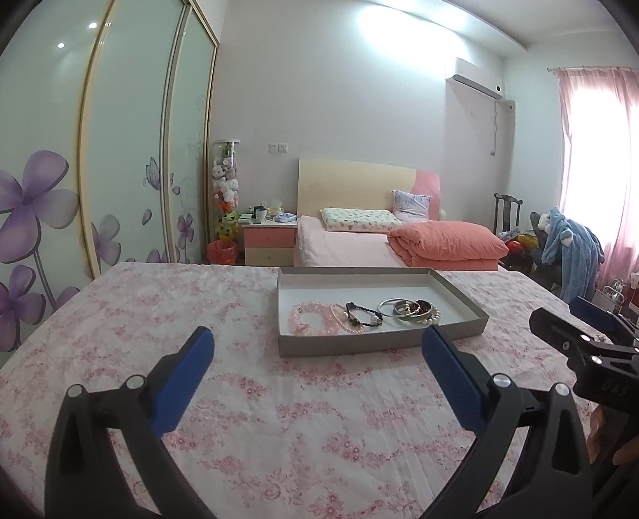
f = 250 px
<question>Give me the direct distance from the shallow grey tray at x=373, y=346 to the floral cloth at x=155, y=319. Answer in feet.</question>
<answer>1.1</answer>
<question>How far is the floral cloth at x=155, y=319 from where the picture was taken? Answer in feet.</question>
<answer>1.1</answer>
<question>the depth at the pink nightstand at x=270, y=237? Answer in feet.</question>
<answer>6.9</answer>
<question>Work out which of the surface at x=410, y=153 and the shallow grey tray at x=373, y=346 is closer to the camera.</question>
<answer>shallow grey tray at x=373, y=346</answer>
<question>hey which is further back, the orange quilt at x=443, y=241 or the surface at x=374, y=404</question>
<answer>orange quilt at x=443, y=241</answer>
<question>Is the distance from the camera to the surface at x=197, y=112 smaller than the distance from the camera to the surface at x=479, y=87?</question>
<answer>yes</answer>
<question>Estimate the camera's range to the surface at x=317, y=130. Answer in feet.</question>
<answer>7.1</answer>
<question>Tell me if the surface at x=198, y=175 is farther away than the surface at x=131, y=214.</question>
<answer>yes</answer>
